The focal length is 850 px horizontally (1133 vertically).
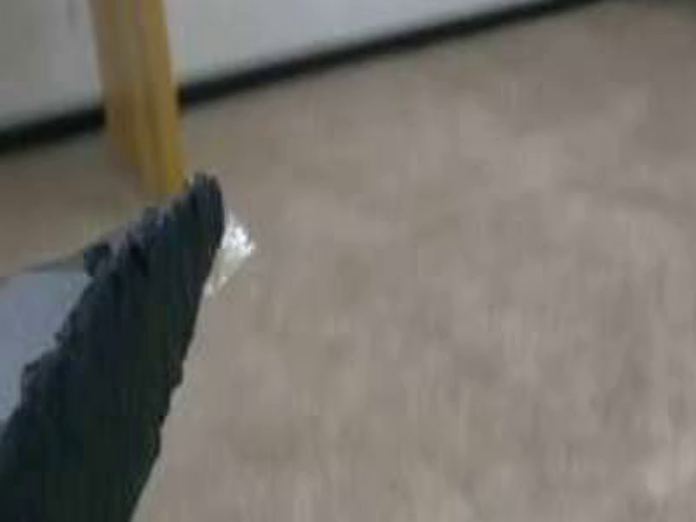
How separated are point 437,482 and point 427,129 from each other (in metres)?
0.89

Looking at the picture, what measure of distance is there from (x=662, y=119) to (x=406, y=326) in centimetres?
74.5

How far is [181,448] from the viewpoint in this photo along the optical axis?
2.984 ft

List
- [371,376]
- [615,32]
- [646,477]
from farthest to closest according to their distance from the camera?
[615,32]
[371,376]
[646,477]

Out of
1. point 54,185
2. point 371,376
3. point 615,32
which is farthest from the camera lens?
point 615,32

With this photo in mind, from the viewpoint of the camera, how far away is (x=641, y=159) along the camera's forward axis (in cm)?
137.4

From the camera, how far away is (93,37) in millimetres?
1781

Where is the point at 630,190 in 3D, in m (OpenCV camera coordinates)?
(0.446, -0.084, 1.287)

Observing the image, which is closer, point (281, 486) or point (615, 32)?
point (281, 486)

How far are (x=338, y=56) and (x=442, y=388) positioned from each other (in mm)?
1182

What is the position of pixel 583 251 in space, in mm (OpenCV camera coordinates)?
(325, -11, 1136)

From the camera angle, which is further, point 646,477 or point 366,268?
point 366,268

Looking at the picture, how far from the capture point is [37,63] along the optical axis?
1743 mm

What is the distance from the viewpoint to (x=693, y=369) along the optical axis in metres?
0.89

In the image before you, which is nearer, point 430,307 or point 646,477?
point 646,477

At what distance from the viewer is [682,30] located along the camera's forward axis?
203.8 centimetres

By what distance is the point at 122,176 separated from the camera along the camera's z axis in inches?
62.44

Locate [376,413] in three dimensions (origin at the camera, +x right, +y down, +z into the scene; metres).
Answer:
(0.034, 0.118, 0.911)

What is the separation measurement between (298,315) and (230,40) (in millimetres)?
903

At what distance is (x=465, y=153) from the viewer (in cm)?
149.6

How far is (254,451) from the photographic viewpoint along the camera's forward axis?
2.913 ft

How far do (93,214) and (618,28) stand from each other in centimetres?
132.8

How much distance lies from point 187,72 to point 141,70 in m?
0.43
